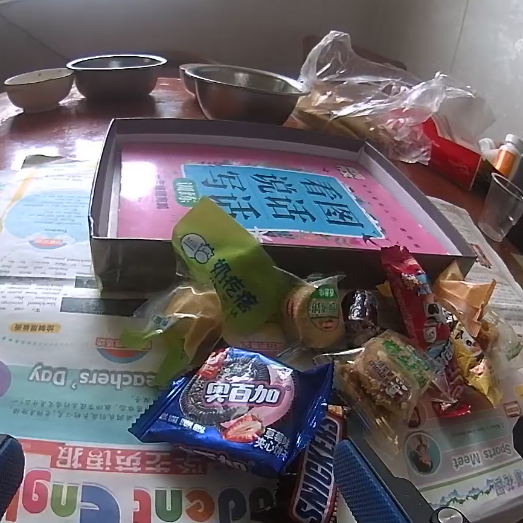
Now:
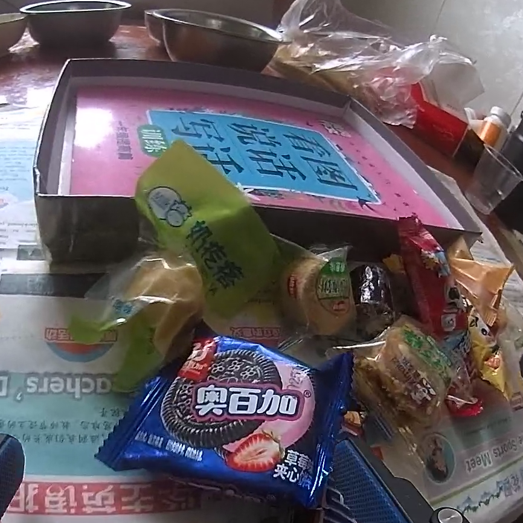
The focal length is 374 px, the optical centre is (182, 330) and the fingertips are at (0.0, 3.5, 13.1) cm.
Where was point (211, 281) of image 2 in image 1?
[232, 306]
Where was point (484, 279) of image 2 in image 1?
[468, 296]
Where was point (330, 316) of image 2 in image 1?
[319, 332]
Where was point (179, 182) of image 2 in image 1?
[205, 229]
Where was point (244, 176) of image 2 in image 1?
[261, 220]
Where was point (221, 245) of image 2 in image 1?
[239, 278]
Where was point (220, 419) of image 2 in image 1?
[222, 405]
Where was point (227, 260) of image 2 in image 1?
[244, 290]
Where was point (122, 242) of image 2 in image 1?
[160, 275]
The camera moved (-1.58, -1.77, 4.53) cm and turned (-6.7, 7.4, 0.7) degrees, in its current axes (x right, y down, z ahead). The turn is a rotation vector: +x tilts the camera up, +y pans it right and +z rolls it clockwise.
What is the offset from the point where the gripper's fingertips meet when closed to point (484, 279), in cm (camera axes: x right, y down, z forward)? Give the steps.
In image 1: (468, 296)
Lens distortion: too large to triangulate
Depth by eye ≈ 16.4 cm
Right of the camera ≈ 17.6 cm
Down from the camera ≈ -3.0 cm
Offset = (right, down, depth) - fingertips = (17.6, -3.0, 16.4) - (0.0, 3.5, 13.1) = (17.6, -6.5, 3.3) cm
Would the fingertips close on that exact spot? no
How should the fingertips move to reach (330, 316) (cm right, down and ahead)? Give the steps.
In image 1: (319, 332)
Lens distortion: small
Without the rotation = (319, 332) rotated by (6.7, -7.4, -0.7) degrees = (267, 287)
Disparity in x = 267 - 330 = -63 px
Pixels from centre = 267 - 182 = 85 px
Depth = (focal length · move right - pixels from centre · move ahead) / disparity = (374 · (-1.58) - 85 · 4.53) / (-63) = (-590.92 - 385.05) / (-63) = -975.97 / (-63) = 15.5 cm
Right of the camera ≈ 6.5 cm
Down from the camera ≈ -0.6 cm
Offset = (right, down, depth) - fingertips = (6.5, -0.6, 15.5) - (0.0, 3.5, 13.1) = (6.5, -4.1, 2.4) cm
Would the fingertips close on that exact spot? no
